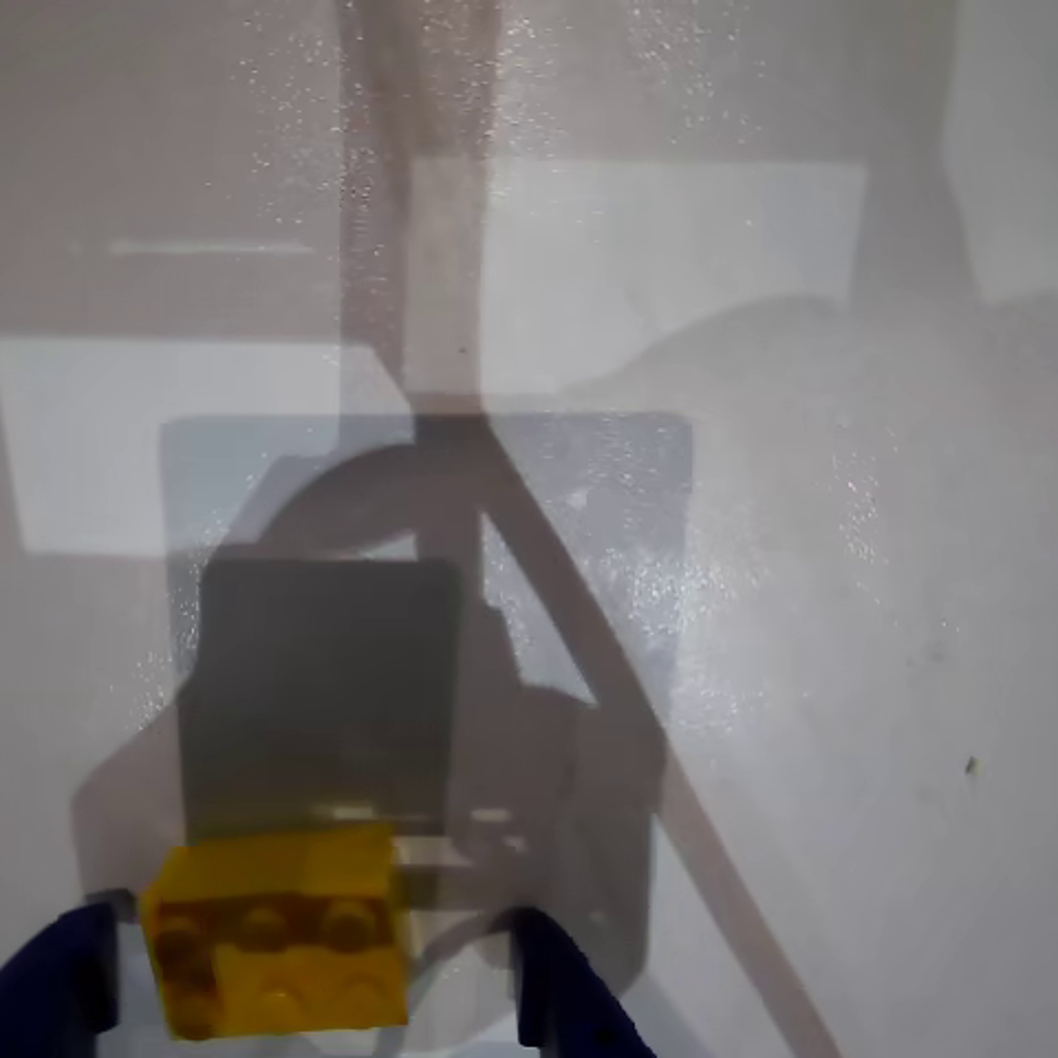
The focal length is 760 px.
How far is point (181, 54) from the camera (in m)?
0.071
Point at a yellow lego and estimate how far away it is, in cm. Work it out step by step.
Pixel: (276, 931)
Opposite edges: (149, 946), (404, 923)
Apparent span = √((404 - 149)² + (946 - 923)²) = 256 px
True span ≈ 2.7 cm
Distance from the camera = focal length × true span / apparent span = 760 × 2.7 / 256 = 8.0 cm
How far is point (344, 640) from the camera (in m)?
0.086
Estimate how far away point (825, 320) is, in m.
0.077
